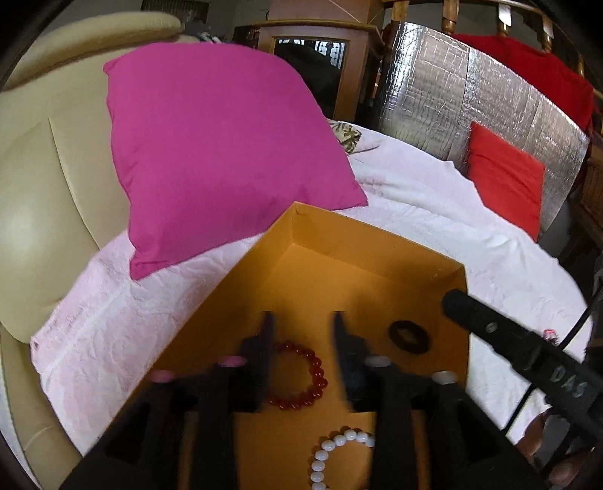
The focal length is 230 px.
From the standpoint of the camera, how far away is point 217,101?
0.22 metres

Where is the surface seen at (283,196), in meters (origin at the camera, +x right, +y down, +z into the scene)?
(-0.021, -0.077, 0.276)

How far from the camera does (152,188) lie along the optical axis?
0.647 feet

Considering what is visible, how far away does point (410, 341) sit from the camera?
19.8 centimetres

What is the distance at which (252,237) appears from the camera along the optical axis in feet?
0.98

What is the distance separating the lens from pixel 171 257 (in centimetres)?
23.5

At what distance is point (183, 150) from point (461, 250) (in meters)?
0.45

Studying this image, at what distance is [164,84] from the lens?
18.8 cm

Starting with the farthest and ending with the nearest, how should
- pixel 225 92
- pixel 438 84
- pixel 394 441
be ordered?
1. pixel 438 84
2. pixel 225 92
3. pixel 394 441

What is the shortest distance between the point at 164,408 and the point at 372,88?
1.03 m

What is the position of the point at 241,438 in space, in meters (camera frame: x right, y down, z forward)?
(-0.044, 0.133, 0.130)

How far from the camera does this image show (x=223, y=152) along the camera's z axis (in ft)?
0.75

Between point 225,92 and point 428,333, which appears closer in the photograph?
point 428,333

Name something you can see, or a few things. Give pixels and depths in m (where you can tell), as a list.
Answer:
- red bead bracelet (297, 376)
- white bead bracelet (339, 460)
- red cushion (505, 177)
- magenta cushion (218, 151): 0.225 m
- silver foil panel (452, 97): 0.596 m
- orange box (377, 230): 0.226 m

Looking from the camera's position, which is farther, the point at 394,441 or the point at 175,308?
the point at 175,308

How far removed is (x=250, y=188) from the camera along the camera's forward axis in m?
0.25

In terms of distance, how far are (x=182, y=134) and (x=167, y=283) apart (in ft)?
0.55

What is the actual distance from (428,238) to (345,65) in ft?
2.11
